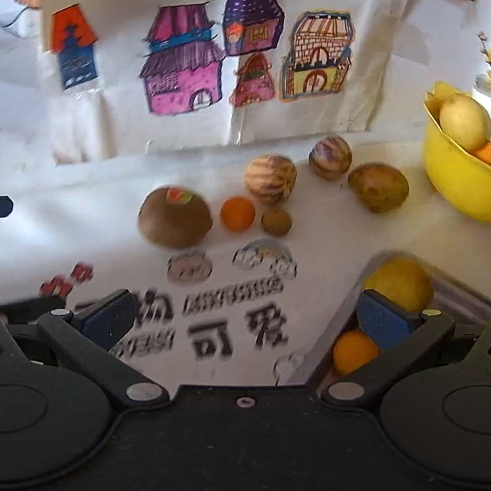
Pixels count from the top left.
Q1. Which object, the pale round fruit at x=463, y=119 or the small brown nut-like fruit at x=276, y=221, has the smaller real-world dimensions?
(A) the pale round fruit (B) the small brown nut-like fruit
A1. B

Q2. Imagine someone sliding the pale round fruit at x=463, y=119 over to the small orange at x=238, y=210. Right or left, in the image?
(A) right (B) left
A2. B

Q3. is the small orange at x=238, y=210 more than 5 centimeters across
(A) No (B) Yes
A3. A

